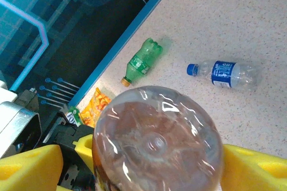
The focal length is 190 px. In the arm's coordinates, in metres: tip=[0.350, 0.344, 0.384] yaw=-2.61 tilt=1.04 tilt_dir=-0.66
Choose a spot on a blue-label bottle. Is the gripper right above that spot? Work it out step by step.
Blue-label bottle: at (222, 73)
Spot straight below the gripper: (235, 171)
Error right in the image ~ 0.025 m (as if seen from straight overhead; perspective puts the point's pixel left of the landing spot)
Error up in the image ~ 0.188 m
Image right, in the arm's axes = (cos(yaw), sin(yaw)) = (cos(-2.61), sin(-2.61)) = (-0.862, -0.507)
Image up, in the arm's axes = (-sin(yaw), cos(yaw)) = (0.507, -0.862)
Move = error right * image right + error up * image up = 0.025 * (-0.862, -0.507) + 0.188 * (0.507, -0.862) = (0.074, -0.175) m
Goal = tip + move = (0.350, 0.344) + (0.074, -0.175) = (0.424, 0.169) m
Distance to move = sqrt(0.074**2 + (-0.175)**2) = 0.190 m
Lined up (within 0.02 m)? 0.190 >= 0.02, so no
